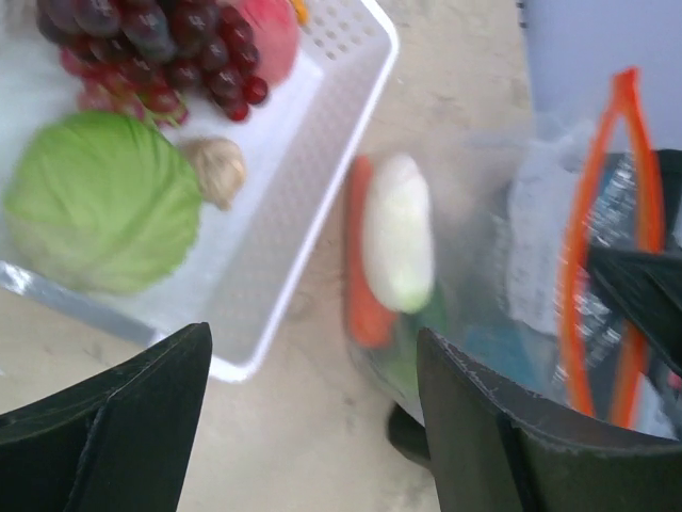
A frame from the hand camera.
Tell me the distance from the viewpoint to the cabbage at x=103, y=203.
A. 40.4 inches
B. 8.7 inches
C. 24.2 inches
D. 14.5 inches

B. 8.7 inches

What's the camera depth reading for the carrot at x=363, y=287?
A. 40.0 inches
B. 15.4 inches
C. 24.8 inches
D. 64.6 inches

B. 15.4 inches

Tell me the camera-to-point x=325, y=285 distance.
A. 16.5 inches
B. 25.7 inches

A. 16.5 inches

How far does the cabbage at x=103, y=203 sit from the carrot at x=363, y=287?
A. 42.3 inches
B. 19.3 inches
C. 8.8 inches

C. 8.8 inches

